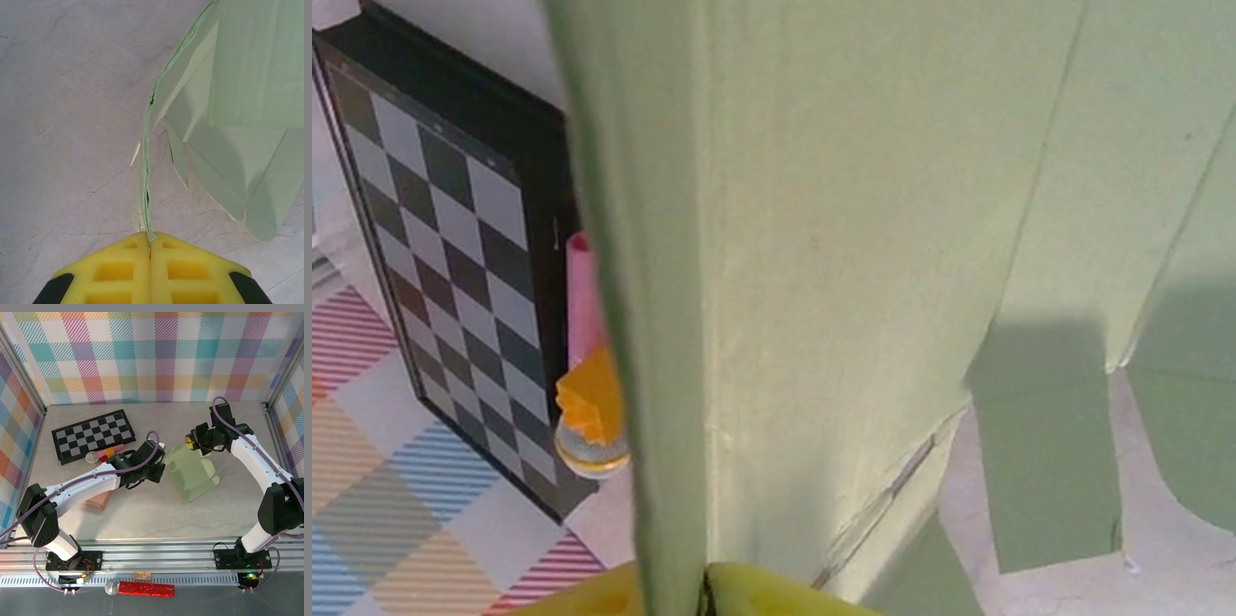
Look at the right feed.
How much does the wrist need to advance for the fingertips to be even with the checkerboard seen at (441, 276)?
(A) 38.9 cm
(B) 24.7 cm
Answer: A
left/right distance from the fingertips to the checkerboard seen at (441, 276)
(A) right by 14.9 cm
(B) left by 14.9 cm
Answer: B
